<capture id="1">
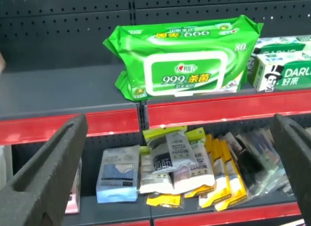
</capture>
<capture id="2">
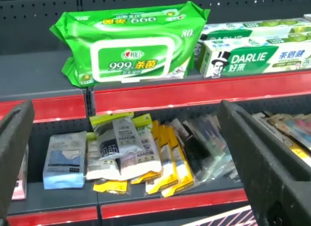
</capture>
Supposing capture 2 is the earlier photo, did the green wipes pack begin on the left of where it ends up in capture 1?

Yes

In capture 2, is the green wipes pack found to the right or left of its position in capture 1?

Left

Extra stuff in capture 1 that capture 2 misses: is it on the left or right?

Left

